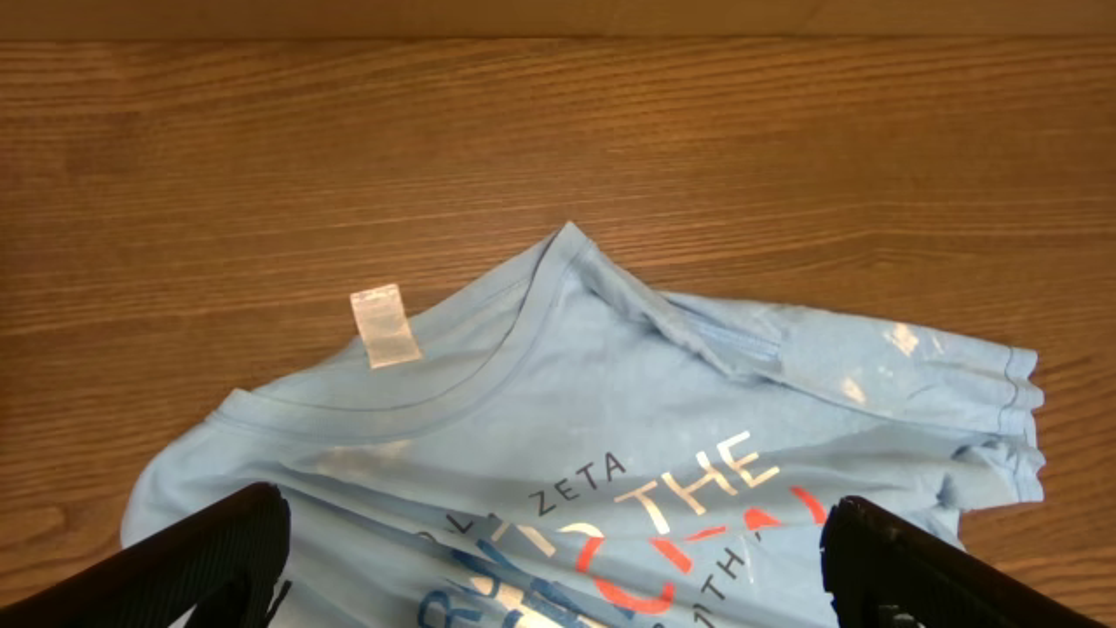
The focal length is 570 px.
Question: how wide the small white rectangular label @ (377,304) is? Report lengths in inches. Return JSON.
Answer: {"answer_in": 1.0}

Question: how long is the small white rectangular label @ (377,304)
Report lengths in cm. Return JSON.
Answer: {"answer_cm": 4.3}

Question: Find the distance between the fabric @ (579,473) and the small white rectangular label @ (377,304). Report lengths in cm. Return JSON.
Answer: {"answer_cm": 14.9}

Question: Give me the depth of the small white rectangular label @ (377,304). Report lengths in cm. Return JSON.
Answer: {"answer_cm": 32.0}

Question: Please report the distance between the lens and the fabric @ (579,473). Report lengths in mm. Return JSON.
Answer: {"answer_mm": 319}

